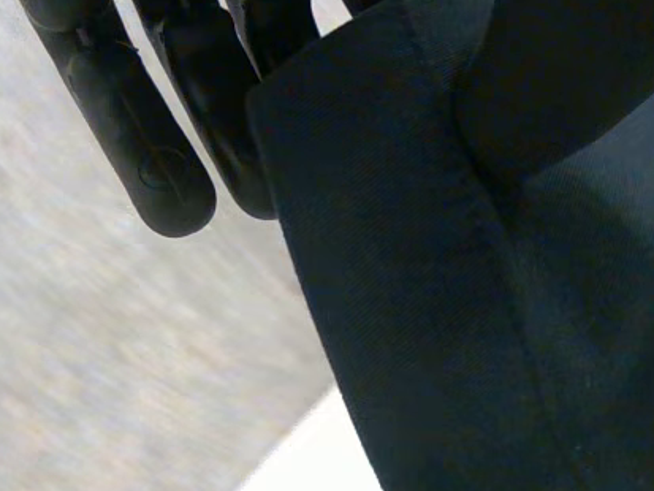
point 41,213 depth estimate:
0.617 metres
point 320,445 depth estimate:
0.624 metres
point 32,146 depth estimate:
0.618 metres
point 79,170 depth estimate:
0.633 metres
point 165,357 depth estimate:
0.653 metres
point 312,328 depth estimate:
0.717 metres
